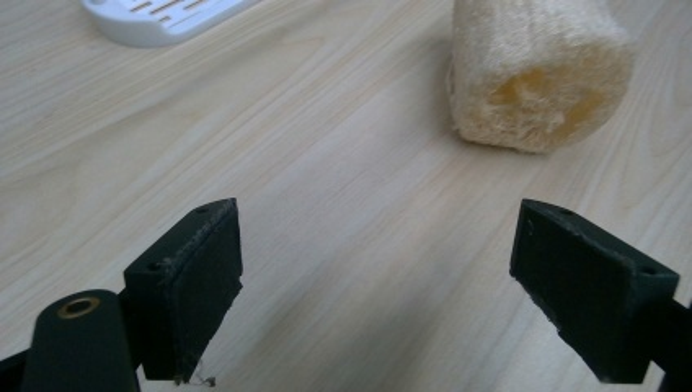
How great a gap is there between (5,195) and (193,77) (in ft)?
0.299

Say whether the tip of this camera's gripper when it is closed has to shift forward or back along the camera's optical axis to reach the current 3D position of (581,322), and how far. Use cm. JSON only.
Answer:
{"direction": "back", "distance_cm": 4.1}

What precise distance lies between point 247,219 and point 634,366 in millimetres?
122

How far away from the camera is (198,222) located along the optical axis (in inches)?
3.13

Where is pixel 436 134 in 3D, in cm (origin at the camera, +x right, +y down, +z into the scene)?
(4.3, -2.9, 16.7)

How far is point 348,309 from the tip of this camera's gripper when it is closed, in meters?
0.037

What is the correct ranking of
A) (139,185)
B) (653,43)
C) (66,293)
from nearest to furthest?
(66,293) → (139,185) → (653,43)

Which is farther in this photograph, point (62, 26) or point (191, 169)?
point (62, 26)

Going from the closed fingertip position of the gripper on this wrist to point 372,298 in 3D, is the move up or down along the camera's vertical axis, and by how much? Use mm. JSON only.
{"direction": "down", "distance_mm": 30}

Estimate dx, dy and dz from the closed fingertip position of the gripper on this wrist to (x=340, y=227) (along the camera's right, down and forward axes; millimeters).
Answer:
(-12, 5, 28)

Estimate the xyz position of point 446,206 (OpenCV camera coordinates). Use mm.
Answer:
(42, 4, 149)

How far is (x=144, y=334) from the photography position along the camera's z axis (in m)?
0.064

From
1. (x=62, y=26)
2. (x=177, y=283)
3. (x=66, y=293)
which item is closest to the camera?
(x=177, y=283)

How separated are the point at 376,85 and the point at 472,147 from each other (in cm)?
5.7

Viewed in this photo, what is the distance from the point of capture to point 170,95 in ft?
0.558

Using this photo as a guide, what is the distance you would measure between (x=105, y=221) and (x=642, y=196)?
0.228 metres

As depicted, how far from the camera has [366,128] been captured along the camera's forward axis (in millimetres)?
166

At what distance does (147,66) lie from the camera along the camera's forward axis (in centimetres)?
17.9

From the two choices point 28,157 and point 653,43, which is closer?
point 28,157

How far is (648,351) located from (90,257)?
16.4cm

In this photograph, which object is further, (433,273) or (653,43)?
(653,43)

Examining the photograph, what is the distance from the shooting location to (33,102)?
0.537 feet

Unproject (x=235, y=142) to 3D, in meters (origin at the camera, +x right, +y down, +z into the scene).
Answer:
(-0.049, -0.024, 0.159)

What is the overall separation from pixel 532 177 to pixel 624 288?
0.104 m

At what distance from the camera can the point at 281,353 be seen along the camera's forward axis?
0.119 m

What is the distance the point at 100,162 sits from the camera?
0.150 m

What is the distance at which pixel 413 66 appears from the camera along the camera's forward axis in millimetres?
189
